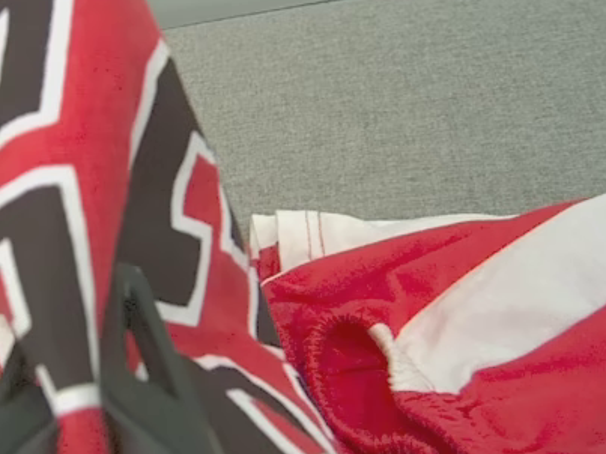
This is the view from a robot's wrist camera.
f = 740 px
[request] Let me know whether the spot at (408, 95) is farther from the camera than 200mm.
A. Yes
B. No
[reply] A
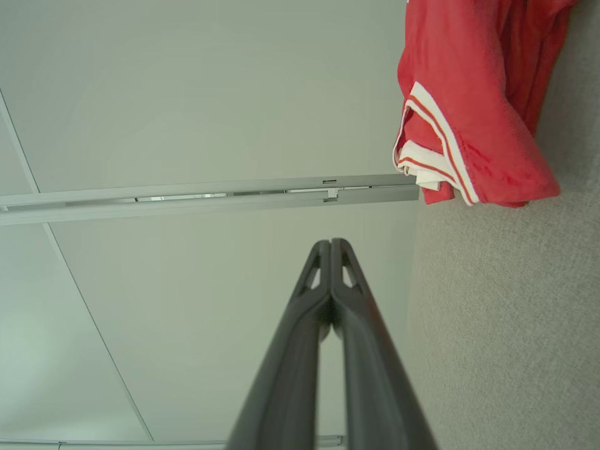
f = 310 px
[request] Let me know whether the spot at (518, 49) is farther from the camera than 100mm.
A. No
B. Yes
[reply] B
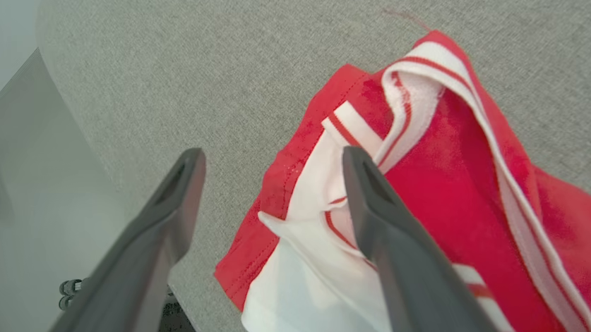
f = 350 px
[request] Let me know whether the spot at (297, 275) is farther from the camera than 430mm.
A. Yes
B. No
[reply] B
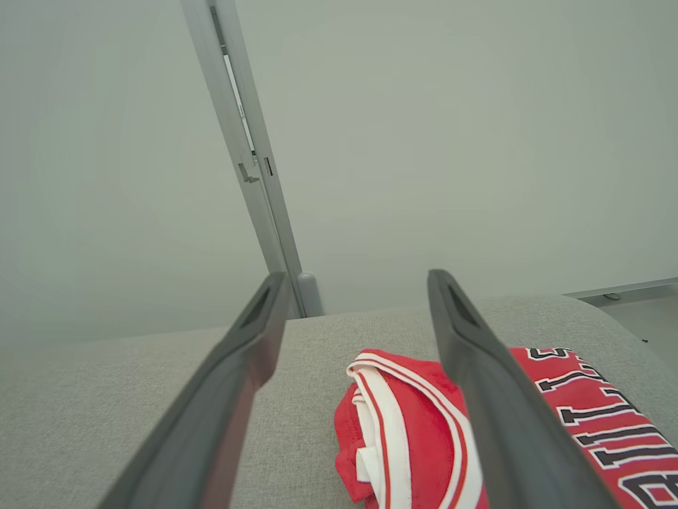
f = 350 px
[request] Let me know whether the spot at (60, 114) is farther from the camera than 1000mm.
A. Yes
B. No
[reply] B
